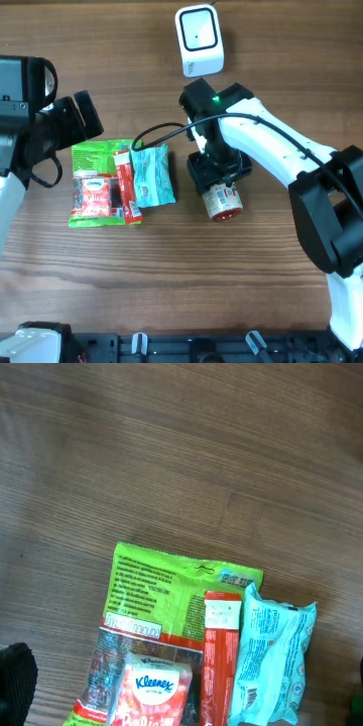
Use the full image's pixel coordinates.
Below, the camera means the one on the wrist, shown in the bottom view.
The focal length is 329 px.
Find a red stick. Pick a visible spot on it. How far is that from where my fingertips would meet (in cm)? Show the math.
Where the fingertips would meet: pixel (197, 661), depth ~ 9.5 cm
Red stick: pixel (220, 650), depth ~ 28.1 cm
Forward = object depth - fingertip depth = 28.1 - 9.5 = 18.6 cm
Right of the fingertips ~ 1.8 cm
Down from the fingertips ~ 5.7 cm
Straight-line distance = sqrt(forward**2 + right**2 + down**2) = sqrt(18.6**2 + 1.8**2 + 5.7**2) = 19.5 cm
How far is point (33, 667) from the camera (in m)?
0.10
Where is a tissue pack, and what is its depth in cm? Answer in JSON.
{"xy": [151, 686], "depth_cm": 24.1}
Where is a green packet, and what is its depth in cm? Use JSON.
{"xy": [170, 581], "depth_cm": 28.8}
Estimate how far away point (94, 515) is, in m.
0.30
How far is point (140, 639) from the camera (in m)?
0.27
